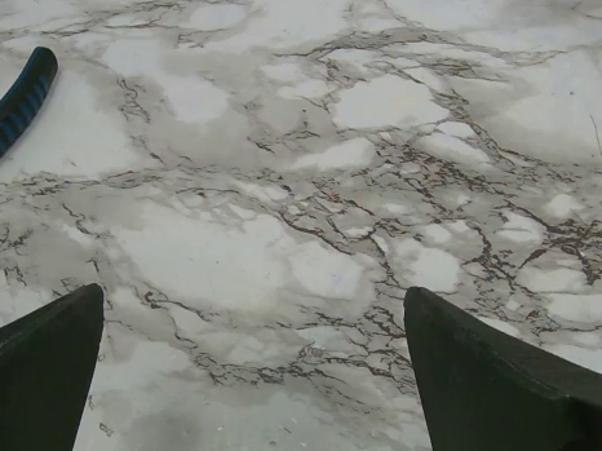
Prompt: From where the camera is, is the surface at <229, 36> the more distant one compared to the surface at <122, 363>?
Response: yes

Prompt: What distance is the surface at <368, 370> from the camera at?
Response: The surface at <368, 370> sits about 19.4 cm away.

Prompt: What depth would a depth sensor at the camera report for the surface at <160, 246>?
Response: Maybe 22.6 cm.

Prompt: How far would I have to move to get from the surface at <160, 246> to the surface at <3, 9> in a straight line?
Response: They're about 22.9 cm apart.

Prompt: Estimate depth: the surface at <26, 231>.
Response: Around 23.2 cm.

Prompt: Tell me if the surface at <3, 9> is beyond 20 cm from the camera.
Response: yes

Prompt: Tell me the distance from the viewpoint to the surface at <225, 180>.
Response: Estimated at 24.5 cm.

